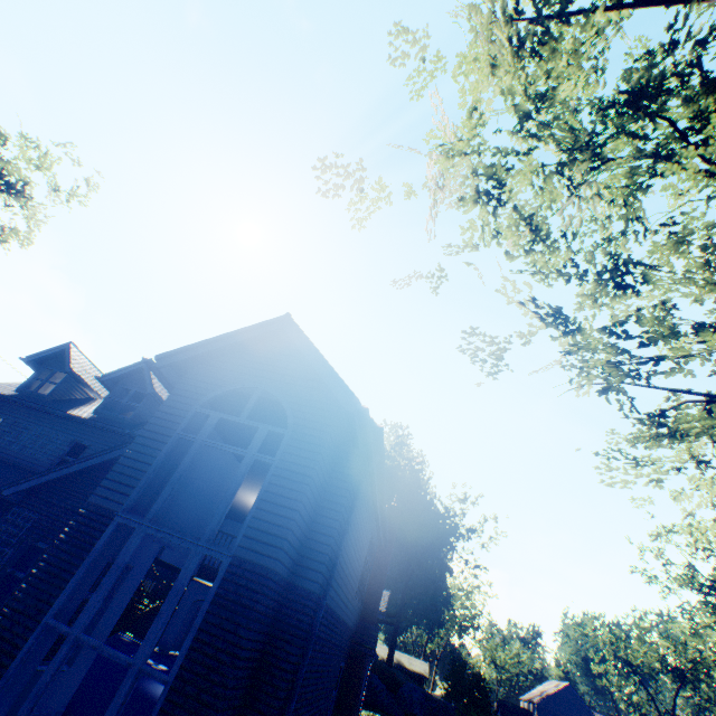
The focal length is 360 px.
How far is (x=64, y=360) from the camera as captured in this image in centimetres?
1877

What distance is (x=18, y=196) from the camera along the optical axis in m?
19.1

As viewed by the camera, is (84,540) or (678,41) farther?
(84,540)

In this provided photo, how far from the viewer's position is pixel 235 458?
41.5 feet

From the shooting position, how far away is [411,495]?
179ft

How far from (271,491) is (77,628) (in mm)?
3466

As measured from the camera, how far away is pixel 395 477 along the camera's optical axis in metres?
50.7

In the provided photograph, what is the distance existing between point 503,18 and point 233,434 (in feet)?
35.5

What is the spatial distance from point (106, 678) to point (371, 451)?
1147cm

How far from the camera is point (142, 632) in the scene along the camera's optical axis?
18922 mm

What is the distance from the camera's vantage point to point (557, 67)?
391cm

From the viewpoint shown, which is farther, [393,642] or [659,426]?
[393,642]

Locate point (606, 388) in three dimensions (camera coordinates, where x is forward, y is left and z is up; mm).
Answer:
(3867, -2689, -332)

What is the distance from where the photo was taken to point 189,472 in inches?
409

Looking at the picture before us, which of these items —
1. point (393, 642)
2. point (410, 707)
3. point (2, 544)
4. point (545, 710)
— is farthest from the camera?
point (545, 710)

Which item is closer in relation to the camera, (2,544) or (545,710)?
(2,544)

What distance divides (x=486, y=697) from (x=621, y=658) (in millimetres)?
41306

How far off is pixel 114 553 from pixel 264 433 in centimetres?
470

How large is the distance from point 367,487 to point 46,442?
47.4 feet

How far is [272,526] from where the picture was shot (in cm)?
645

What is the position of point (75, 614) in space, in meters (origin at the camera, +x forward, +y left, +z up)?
(8.88, 7.01, -6.37)

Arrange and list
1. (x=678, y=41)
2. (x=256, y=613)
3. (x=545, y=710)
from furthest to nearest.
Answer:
(x=545, y=710)
(x=256, y=613)
(x=678, y=41)

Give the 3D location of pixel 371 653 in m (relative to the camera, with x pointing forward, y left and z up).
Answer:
(12.66, -0.49, -10.47)
